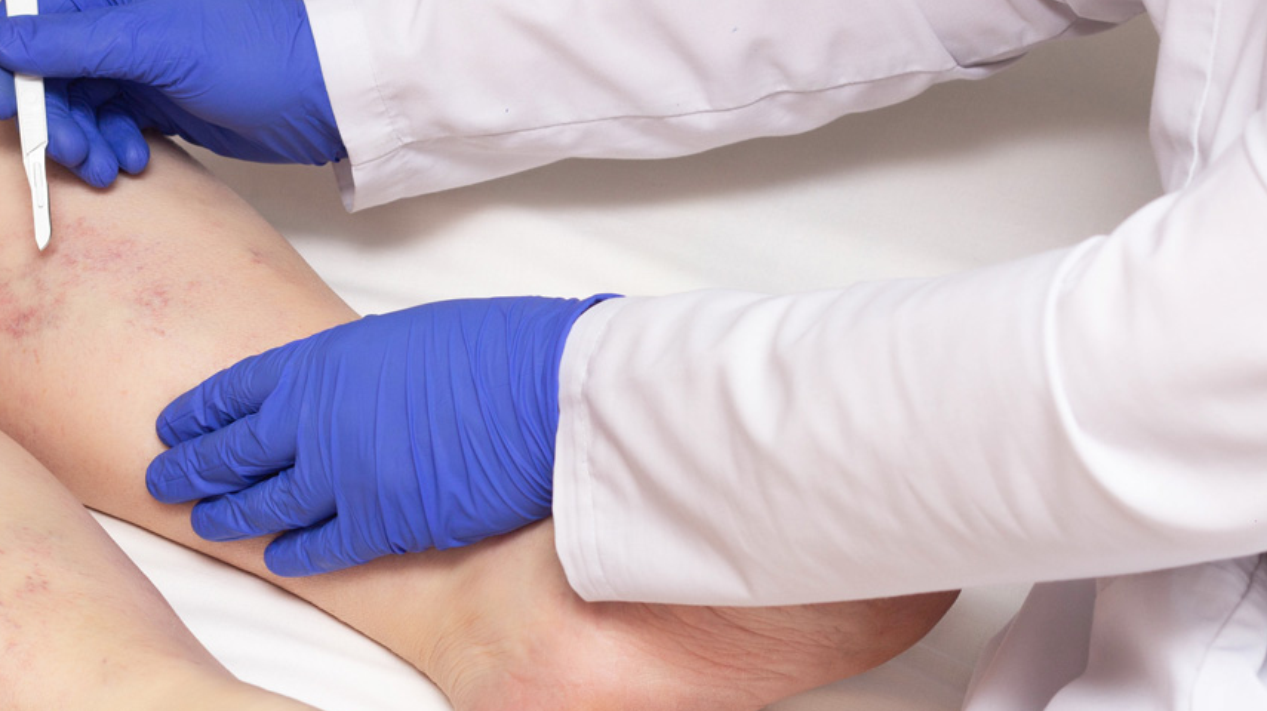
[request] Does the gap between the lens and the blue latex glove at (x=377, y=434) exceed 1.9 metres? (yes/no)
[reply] No
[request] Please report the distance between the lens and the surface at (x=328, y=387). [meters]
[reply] The range from the camera to the surface at (x=328, y=387) is 0.897 metres.
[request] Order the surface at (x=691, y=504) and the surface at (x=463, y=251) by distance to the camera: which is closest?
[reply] Of the surface at (x=691, y=504) and the surface at (x=463, y=251), the shallower in depth is the surface at (x=691, y=504).
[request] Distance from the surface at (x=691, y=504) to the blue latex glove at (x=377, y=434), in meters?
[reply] A string stretched from the blue latex glove at (x=377, y=434) to the surface at (x=691, y=504) would measure 0.145 metres.
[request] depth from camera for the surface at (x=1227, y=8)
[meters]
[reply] From the lens, the surface at (x=1227, y=8) is about 0.812 metres away.
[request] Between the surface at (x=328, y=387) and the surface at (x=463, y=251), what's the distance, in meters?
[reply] In the real scene, the surface at (x=328, y=387) and the surface at (x=463, y=251) are separated by 0.213 metres, point to point.
